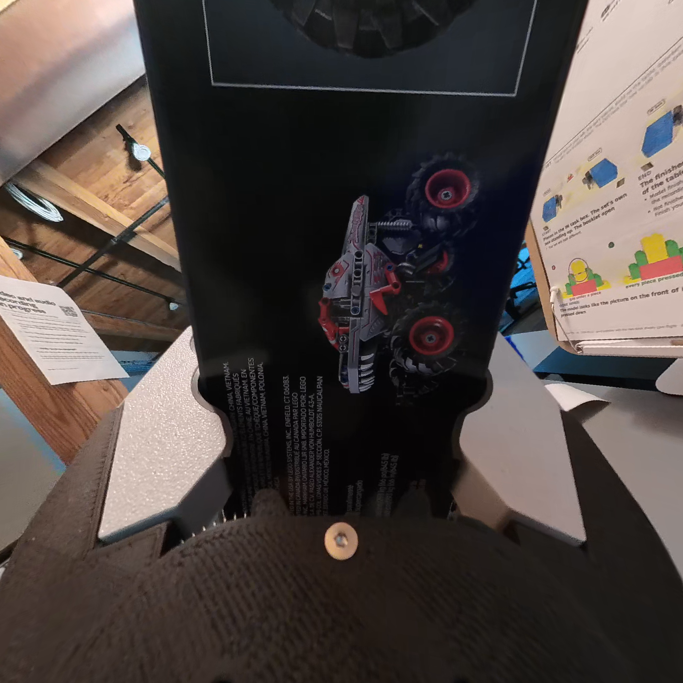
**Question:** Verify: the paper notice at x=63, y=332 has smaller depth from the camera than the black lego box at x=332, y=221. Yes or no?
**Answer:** No

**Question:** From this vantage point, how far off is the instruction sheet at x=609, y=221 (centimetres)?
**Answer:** 30.4 cm

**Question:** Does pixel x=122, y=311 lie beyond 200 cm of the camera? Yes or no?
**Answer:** Yes

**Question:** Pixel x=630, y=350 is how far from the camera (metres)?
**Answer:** 0.296 m

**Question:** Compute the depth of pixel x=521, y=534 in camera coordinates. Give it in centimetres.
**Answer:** 5.4 cm

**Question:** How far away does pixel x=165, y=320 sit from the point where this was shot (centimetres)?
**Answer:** 492.7 cm

